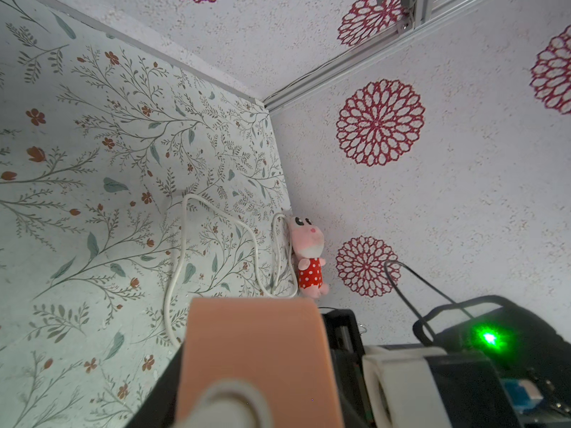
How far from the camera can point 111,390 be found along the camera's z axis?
231 millimetres

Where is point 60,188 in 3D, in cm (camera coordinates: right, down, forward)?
(-23.9, -2.5, 22.1)

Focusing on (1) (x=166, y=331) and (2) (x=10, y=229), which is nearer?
(2) (x=10, y=229)

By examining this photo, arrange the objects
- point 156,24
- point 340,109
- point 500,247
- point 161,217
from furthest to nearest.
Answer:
point 340,109 → point 500,247 → point 156,24 → point 161,217

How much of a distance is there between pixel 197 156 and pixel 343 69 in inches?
20.48

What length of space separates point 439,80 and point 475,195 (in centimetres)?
27.5

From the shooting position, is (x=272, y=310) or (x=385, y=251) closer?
(x=272, y=310)

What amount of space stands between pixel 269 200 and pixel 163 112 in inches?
12.24

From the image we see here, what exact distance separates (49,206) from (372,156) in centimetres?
72.3

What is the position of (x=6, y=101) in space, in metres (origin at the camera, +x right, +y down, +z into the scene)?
(-0.271, -0.103, 0.193)

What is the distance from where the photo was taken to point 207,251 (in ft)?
1.277

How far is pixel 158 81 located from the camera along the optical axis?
36.6cm

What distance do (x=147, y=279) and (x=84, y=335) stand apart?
8.3 centimetres

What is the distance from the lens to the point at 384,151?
2.346ft

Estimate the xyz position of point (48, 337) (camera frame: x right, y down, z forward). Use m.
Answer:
(-0.221, 0.109, 0.193)

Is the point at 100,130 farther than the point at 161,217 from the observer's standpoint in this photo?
No

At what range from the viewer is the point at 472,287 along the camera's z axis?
2.202 ft

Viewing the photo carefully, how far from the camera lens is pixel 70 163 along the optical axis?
0.764 ft

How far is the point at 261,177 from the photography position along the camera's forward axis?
0.597 m

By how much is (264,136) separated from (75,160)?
1.559 ft

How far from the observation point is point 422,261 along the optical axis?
71.0 cm

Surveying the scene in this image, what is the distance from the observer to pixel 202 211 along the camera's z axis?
1.294 ft

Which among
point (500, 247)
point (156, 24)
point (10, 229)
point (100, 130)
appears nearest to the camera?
point (10, 229)
